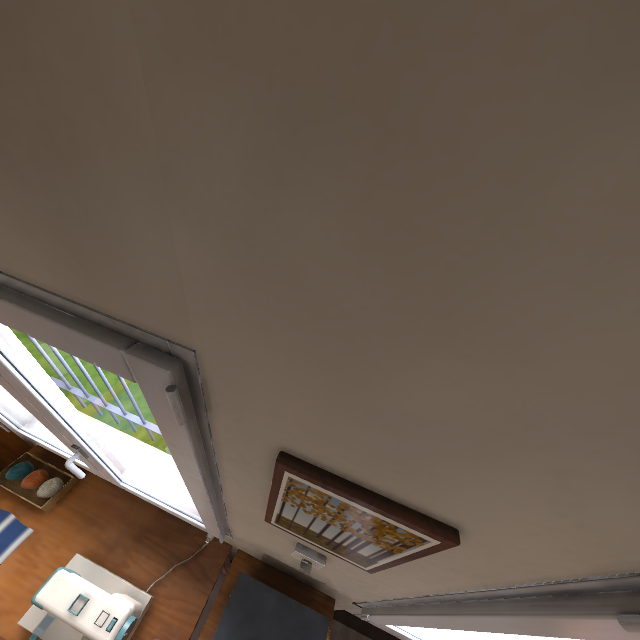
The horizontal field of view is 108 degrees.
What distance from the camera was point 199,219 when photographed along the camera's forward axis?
0.642 ft

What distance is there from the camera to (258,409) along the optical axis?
1.117 feet

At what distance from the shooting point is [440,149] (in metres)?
0.126

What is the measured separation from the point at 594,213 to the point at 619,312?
6.8cm

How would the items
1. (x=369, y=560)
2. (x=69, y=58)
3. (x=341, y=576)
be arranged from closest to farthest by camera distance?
(x=69, y=58) < (x=369, y=560) < (x=341, y=576)

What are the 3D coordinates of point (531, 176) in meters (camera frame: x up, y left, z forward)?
(0.075, -0.111, 0.121)

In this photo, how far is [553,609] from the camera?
35.5 cm

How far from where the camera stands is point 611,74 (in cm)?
9.7

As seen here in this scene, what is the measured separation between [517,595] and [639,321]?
0.583 meters

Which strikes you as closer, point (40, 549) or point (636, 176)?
point (636, 176)

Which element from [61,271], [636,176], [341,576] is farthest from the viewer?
[341,576]

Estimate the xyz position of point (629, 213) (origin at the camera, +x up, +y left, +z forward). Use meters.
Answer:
(0.054, -0.157, 0.117)

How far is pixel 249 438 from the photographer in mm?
406

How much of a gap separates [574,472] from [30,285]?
707mm

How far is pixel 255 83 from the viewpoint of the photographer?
0.442ft

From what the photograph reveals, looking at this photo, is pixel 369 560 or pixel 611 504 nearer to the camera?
pixel 611 504

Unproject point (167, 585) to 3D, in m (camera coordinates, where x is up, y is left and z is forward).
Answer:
(-1.176, 0.675, 1.024)

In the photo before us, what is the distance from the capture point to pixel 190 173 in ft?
0.578

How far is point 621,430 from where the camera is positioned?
0.183m

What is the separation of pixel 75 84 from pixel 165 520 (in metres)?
1.682

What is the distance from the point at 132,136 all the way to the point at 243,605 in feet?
4.535

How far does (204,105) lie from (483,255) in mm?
203

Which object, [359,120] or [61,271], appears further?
[61,271]
